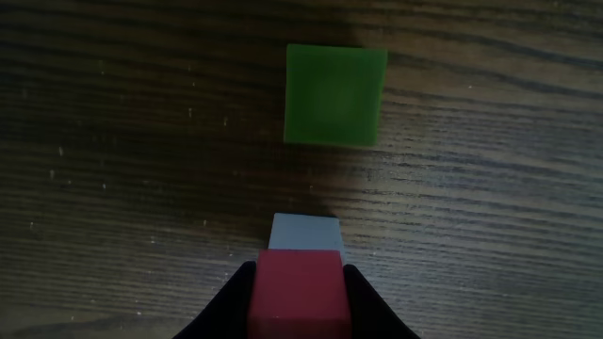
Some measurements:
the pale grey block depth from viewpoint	113 mm.
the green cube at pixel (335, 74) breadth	26 mm.
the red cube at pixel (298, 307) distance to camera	76 mm.
